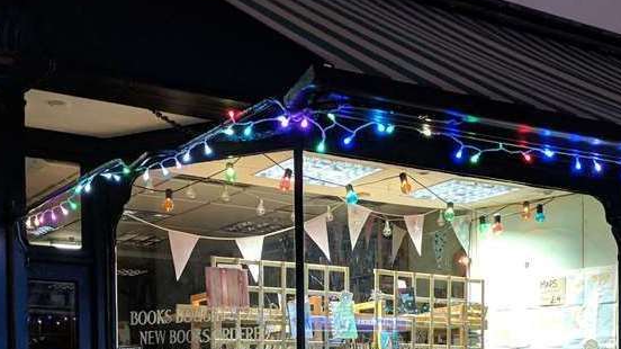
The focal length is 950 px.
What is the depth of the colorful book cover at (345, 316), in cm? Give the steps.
Edges: (342, 292), (347, 340)
Real span ≈ 35.5 cm
Span in pixels = sqrt((347 - 342)^2 + (340 - 292)^2) = 48 px
Depth = focal length * real span / span in pixels = 950 * 35.5 / 48 = 702.6 cm
